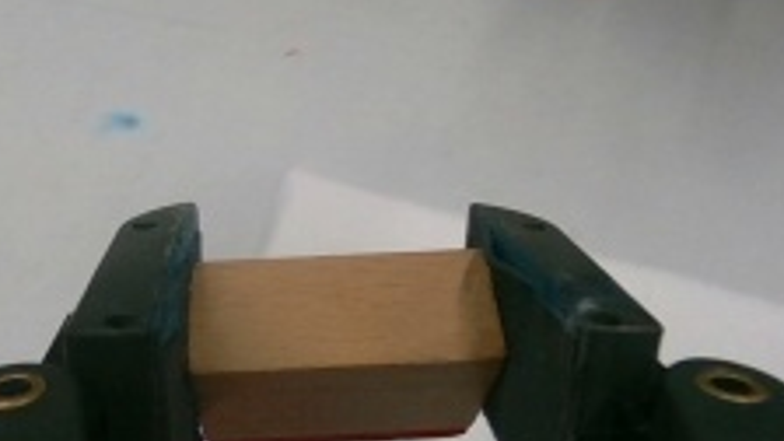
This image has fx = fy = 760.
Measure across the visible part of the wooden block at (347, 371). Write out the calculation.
True span ≈ 2.2 cm
Opposite edges: (342, 255), (350, 437)
Apparent span = √((350 - 342)² + (437 - 255)²) = 182 px
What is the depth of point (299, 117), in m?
0.237
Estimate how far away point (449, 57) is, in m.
0.242
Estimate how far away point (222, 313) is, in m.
0.085
